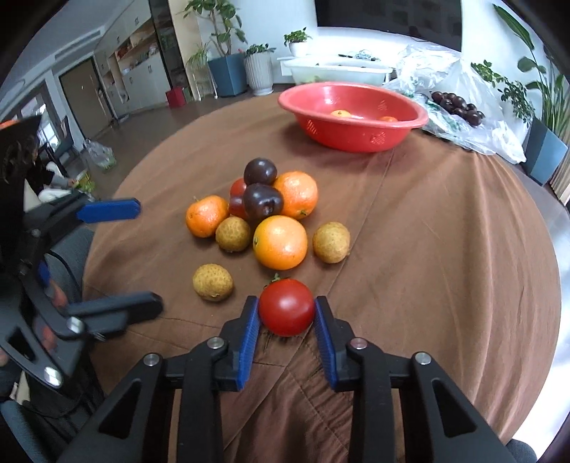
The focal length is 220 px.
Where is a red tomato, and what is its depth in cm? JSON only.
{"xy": [285, 307], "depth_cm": 10.5}
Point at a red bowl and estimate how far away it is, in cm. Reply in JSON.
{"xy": [361, 132], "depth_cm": 19.0}
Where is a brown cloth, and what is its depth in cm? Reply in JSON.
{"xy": [450, 270], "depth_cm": 13.4}
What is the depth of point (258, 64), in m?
1.595
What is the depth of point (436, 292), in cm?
12.7
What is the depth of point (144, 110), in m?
2.840
